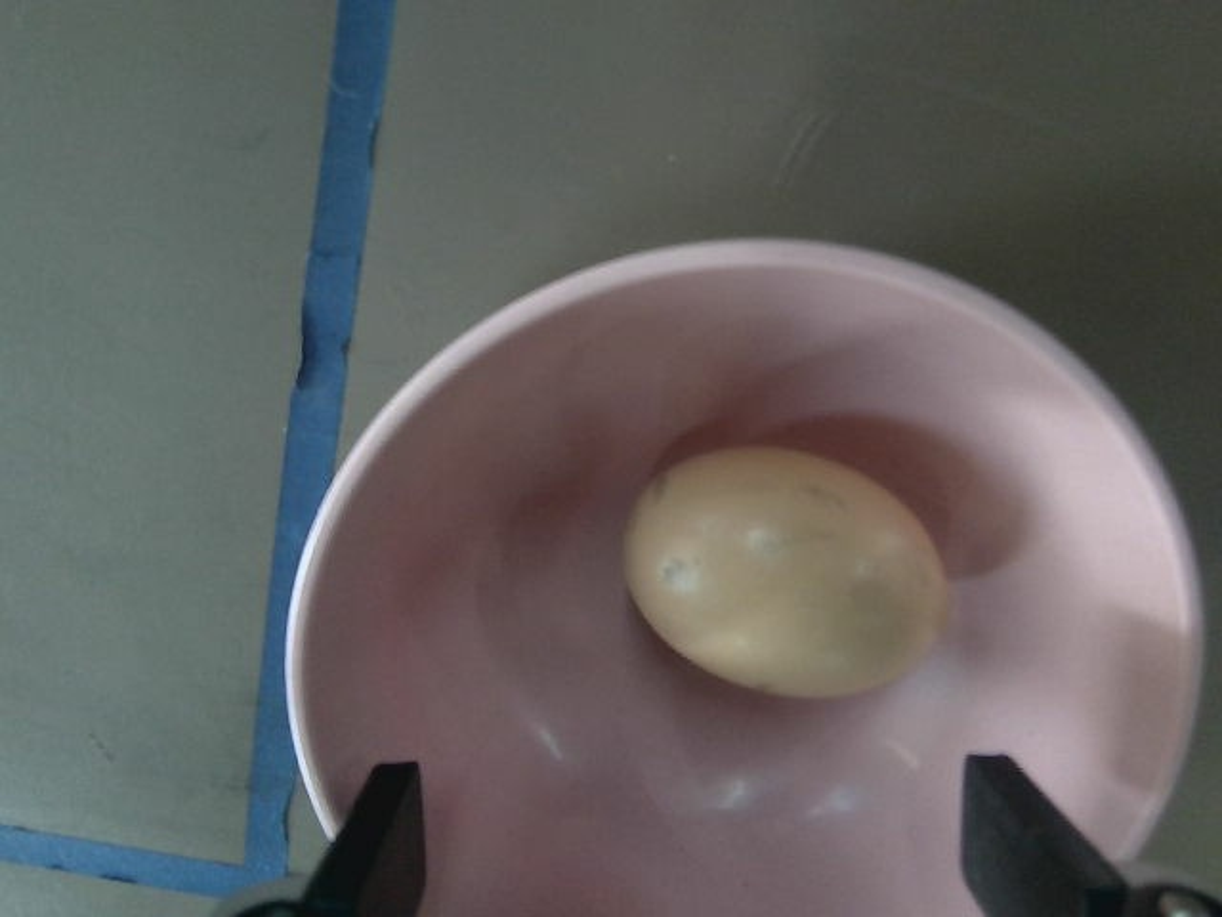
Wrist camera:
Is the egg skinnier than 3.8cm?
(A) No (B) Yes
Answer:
A
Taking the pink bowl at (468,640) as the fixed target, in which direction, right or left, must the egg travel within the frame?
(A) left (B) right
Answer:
A
